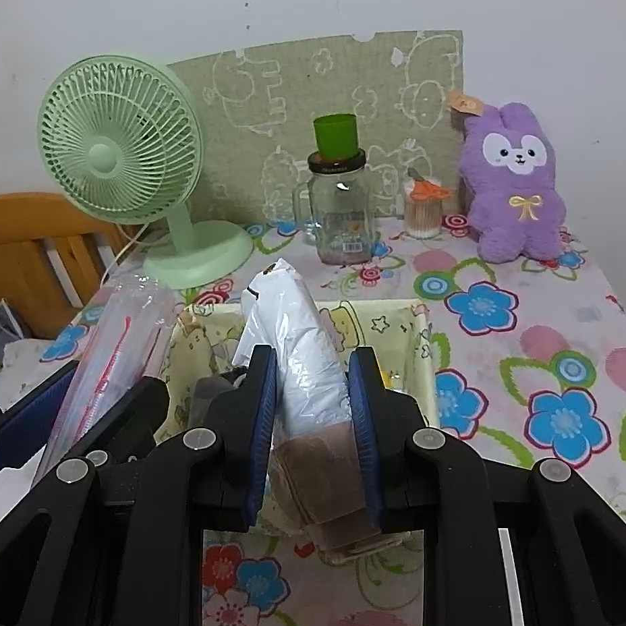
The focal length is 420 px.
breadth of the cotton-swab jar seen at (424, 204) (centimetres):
6.2
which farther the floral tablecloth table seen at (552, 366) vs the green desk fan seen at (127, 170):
green desk fan
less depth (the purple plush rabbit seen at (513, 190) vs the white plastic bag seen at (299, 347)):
white plastic bag
